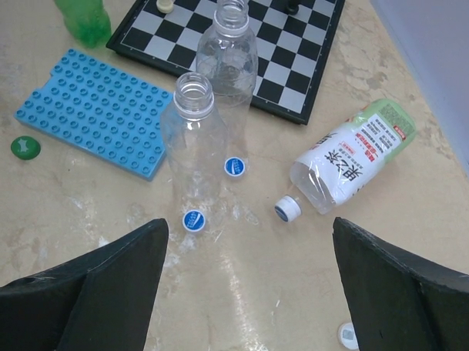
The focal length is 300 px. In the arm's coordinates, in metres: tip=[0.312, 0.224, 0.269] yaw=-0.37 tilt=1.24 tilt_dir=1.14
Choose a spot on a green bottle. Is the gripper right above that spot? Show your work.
Green bottle: at (88, 23)
Spot straight below the gripper: (215, 272)
Offset right in the image: about -0.195 m
Offset up in the image: about 0.322 m
Image right, in the arm's axes = (cos(yaw), sin(yaw)) = (cos(-0.37), sin(-0.37)) = (0.932, -0.362)
Image up, in the arm's axes = (-sin(yaw), cos(yaw)) = (0.362, 0.932)
Move = offset right * image right + offset up * image up = -0.195 * (0.932, -0.362) + 0.322 * (0.362, 0.932) = (-0.065, 0.371) m
Target = tip + move = (0.312, 0.224) + (-0.065, 0.371) = (0.247, 0.595) m
Distance to move = sqrt((-0.065)^2 + 0.371^2) = 0.377 m
Lined up (within 0.02 m)? 0.377 >= 0.02, so no
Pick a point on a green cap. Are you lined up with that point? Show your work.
Green cap: at (25, 146)
Spot straight below the gripper: (215, 272)
Offset right in the image: about -0.247 m
Offset up in the image: about 0.145 m
Image right, in the arm's axes = (cos(yaw), sin(yaw)) = (cos(-0.37), sin(-0.37)) = (0.932, -0.362)
Image up, in the arm's axes = (-sin(yaw), cos(yaw)) = (0.362, 0.932)
Move = offset right * image right + offset up * image up = -0.247 * (0.932, -0.362) + 0.145 * (0.362, 0.932) = (-0.178, 0.225) m
Target = tip + move = (0.312, 0.224) + (-0.178, 0.225) = (0.134, 0.449) m
Distance to move = sqrt((-0.178)^2 + 0.225^2) = 0.287 m
Lined up (within 0.02 m)? 0.287 >= 0.02, so no
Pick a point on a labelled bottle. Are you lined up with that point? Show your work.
Labelled bottle: at (343, 162)
Spot straight below the gripper: (215, 272)
Offset right in the image: about 0.148 m
Offset up in the image: about 0.131 m
Image right, in the arm's axes = (cos(yaw), sin(yaw)) = (cos(-0.37), sin(-0.37)) = (0.932, -0.362)
Image up, in the arm's axes = (-sin(yaw), cos(yaw)) = (0.362, 0.932)
Move = offset right * image right + offset up * image up = 0.148 * (0.932, -0.362) + 0.131 * (0.362, 0.932) = (0.185, 0.069) m
Target = tip + move = (0.312, 0.224) + (0.185, 0.069) = (0.497, 0.293) m
Distance to move = sqrt(0.185^2 + 0.069^2) = 0.197 m
Lined up (within 0.02 m)? 0.197 >= 0.02, so no
